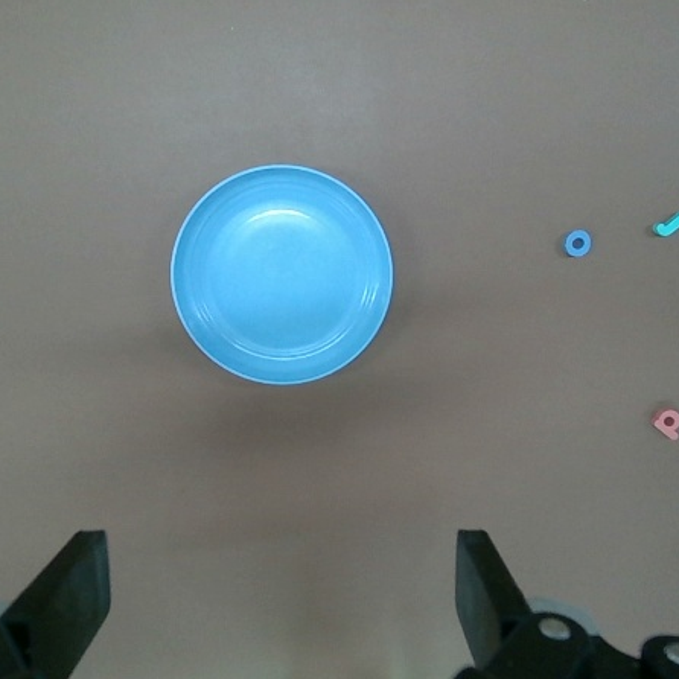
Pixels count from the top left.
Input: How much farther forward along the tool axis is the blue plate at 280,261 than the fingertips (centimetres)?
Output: 38.7
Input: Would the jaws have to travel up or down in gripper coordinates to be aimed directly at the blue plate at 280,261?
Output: up
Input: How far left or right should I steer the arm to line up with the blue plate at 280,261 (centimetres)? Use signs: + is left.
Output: +2.8
